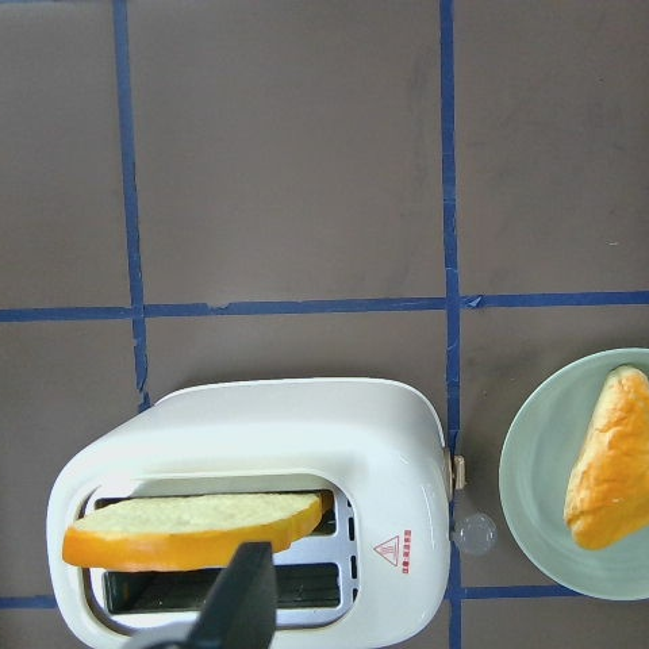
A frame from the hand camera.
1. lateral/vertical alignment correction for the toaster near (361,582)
Shift 4.1 centimetres left and 9.9 centimetres down.
